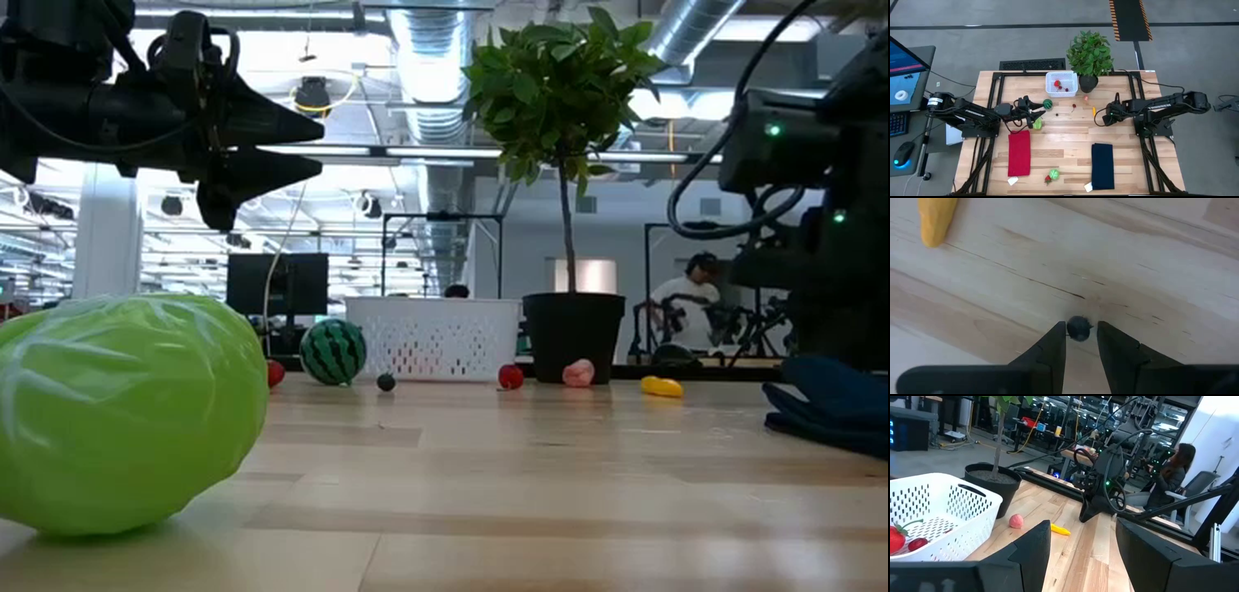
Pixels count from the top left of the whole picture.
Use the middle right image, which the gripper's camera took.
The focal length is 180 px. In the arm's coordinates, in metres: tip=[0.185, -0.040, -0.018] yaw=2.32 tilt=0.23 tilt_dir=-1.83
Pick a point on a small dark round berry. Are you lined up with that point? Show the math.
Small dark round berry: pixel (1078, 327)
Spot straight below the gripper: (1082, 327)
Offset right in the image: about -0.002 m
Offset up in the image: about 0.002 m
Image right, in the arm's axes = (cos(yaw), sin(yaw)) = (cos(2.32), sin(2.32)) = (-0.681, 0.732)
Image up, in the arm's axes = (-sin(yaw), cos(yaw)) = (-0.732, -0.681)
Move = offset right * image right + offset up * image up = -0.002 * (-0.681, 0.732) + 0.002 * (-0.732, -0.681) = (0.000, -0.003) m
Goal = tip + move = (0.185, -0.040) + (0.000, -0.003) = (0.185, -0.043) m
Length of the move = sqrt(0.000^2 + (-0.003)^2) = 0.003 m
Lined up (within 0.02 m)? 0.003 < 0.02, so yes
